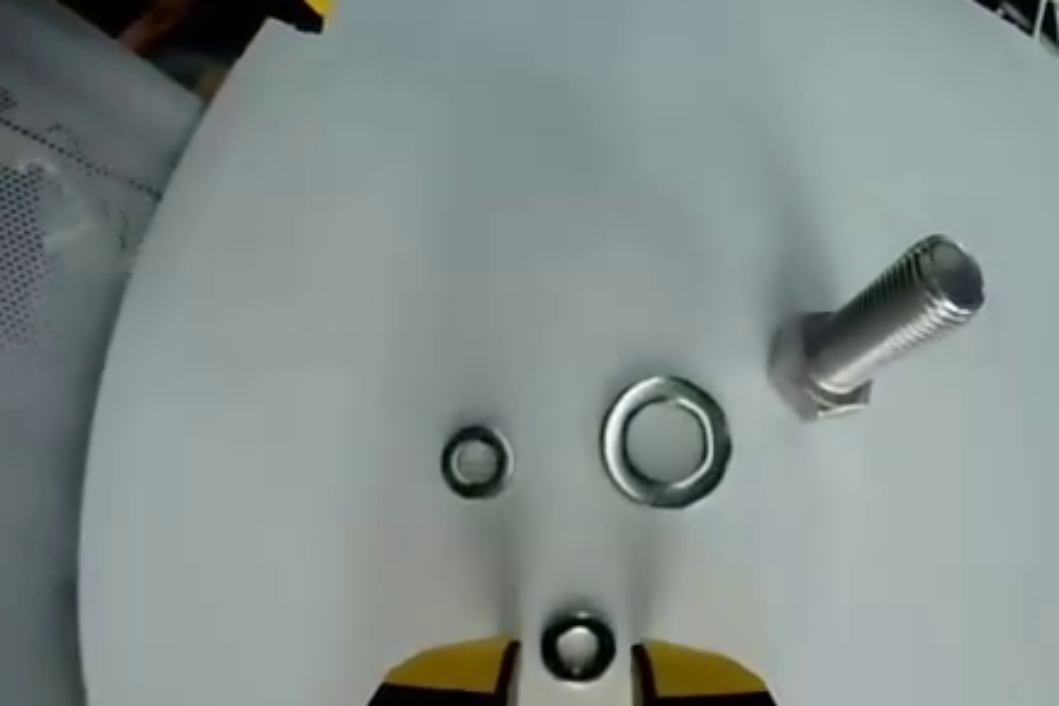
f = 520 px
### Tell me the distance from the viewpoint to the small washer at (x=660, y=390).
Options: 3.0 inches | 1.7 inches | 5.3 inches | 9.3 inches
5.3 inches

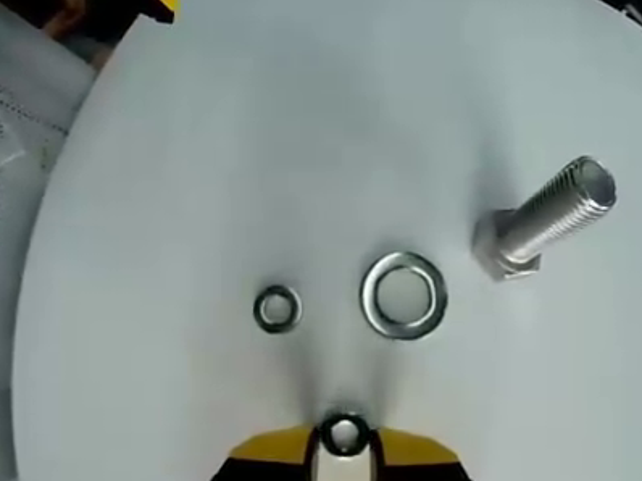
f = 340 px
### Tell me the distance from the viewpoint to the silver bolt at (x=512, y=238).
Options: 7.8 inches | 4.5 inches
4.5 inches

